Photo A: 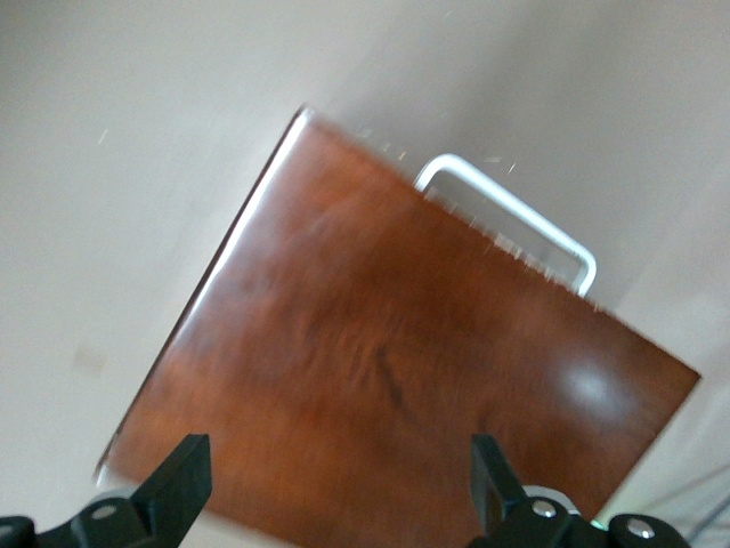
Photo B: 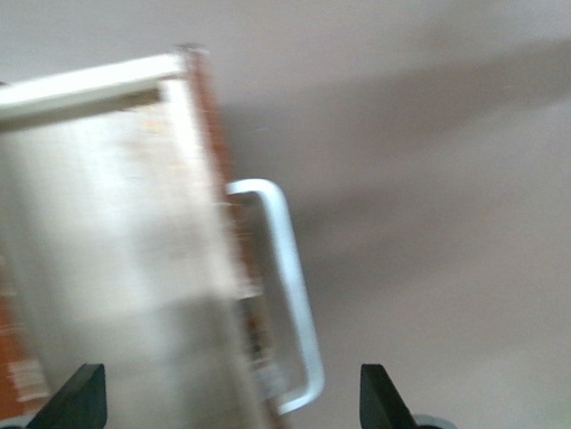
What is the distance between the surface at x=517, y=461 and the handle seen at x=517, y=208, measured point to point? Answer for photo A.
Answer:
0.279 metres.
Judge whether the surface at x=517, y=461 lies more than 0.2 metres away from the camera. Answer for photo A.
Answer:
Yes.
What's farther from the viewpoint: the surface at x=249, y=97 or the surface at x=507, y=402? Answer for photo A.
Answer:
The surface at x=249, y=97.
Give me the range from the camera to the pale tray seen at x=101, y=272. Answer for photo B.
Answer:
0.289 metres.
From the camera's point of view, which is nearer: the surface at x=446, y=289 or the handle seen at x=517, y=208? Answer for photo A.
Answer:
The surface at x=446, y=289.
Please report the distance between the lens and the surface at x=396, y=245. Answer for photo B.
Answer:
0.474 metres.
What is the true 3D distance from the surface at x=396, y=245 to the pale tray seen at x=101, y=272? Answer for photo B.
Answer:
0.307 metres.
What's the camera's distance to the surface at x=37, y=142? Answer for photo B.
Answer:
0.262 metres.
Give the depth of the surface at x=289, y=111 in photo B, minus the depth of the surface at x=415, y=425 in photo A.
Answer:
0.125 metres.
